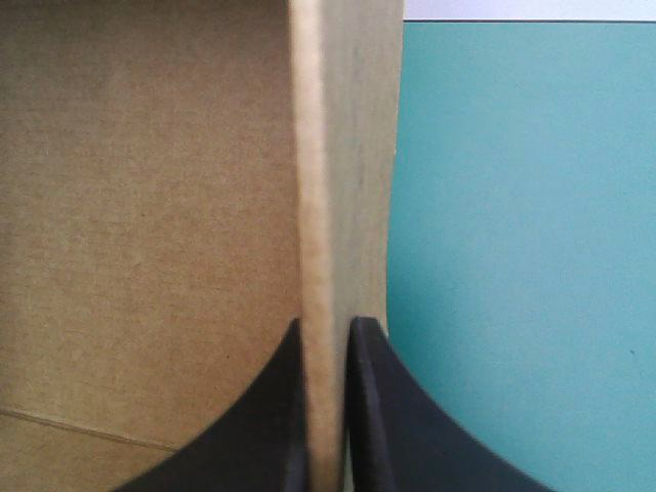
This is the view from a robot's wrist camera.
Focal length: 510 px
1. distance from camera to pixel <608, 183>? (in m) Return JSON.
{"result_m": 0.287}
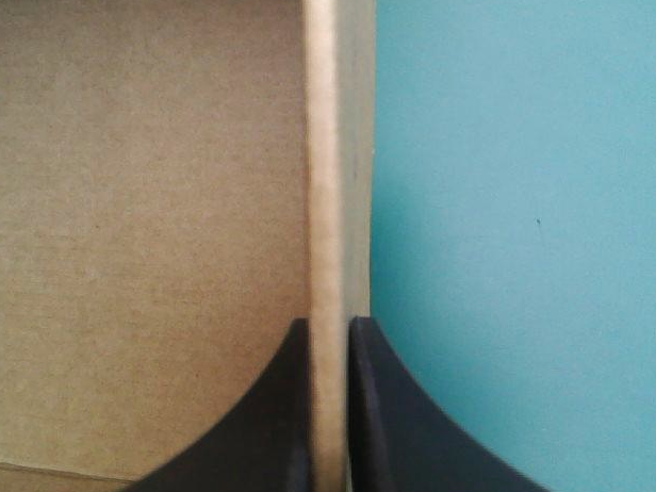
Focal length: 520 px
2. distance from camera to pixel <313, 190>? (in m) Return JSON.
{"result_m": 0.078}
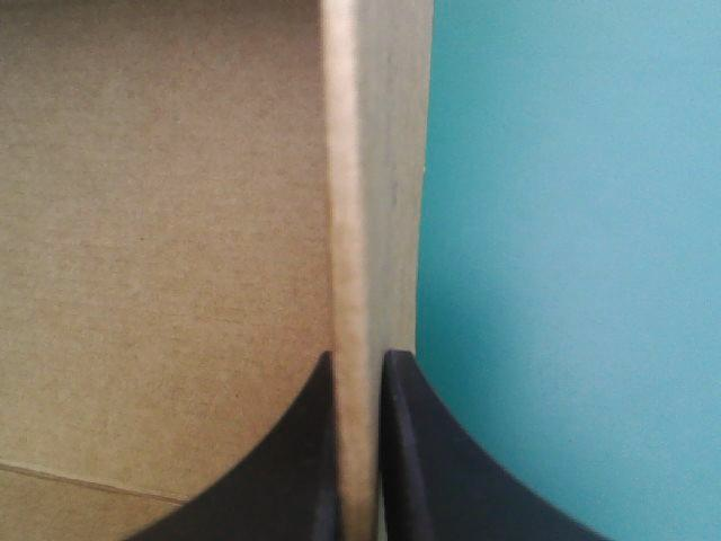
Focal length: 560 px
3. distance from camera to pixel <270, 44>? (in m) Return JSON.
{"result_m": 0.152}
